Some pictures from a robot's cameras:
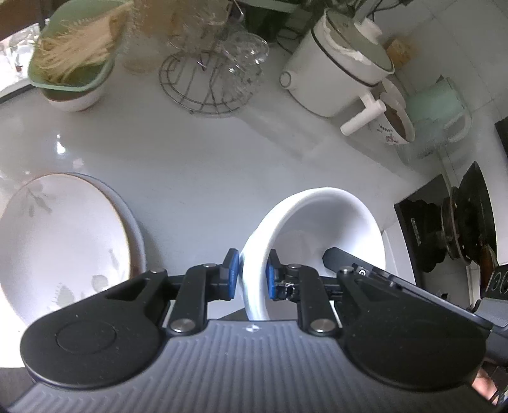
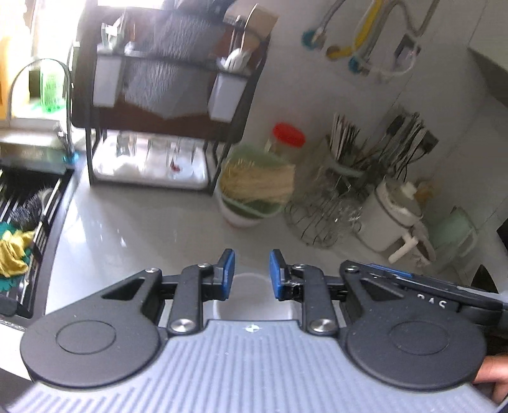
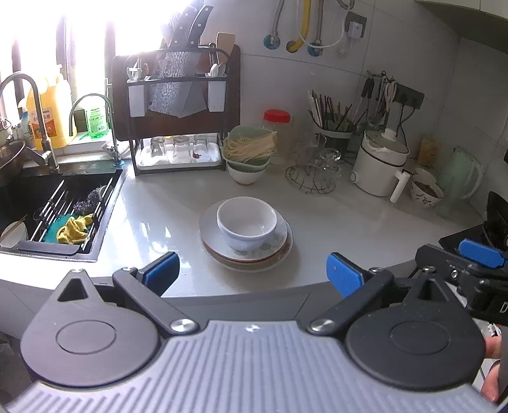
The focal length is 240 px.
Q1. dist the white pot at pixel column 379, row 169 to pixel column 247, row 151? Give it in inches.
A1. 16.7 inches

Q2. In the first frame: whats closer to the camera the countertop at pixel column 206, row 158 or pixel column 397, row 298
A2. pixel column 397, row 298

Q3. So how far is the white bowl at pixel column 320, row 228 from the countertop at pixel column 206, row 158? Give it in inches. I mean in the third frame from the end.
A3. 8.3 inches

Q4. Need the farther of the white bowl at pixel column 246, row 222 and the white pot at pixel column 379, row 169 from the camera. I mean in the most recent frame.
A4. the white pot

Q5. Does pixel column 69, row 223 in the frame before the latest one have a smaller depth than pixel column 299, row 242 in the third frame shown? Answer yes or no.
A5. yes

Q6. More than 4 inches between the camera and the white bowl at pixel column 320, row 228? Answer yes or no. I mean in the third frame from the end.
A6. yes

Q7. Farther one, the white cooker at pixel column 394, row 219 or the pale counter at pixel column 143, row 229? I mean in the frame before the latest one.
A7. the white cooker

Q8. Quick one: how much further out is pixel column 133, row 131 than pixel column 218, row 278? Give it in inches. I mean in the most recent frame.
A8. 7.9 inches

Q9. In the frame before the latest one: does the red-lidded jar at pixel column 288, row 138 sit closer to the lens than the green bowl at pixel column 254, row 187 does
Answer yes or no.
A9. no

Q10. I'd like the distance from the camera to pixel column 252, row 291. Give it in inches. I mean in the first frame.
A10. 4.5 inches

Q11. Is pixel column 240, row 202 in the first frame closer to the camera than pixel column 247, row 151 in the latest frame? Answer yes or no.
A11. yes

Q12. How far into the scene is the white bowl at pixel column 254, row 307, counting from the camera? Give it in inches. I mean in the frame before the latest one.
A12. 15.3 inches

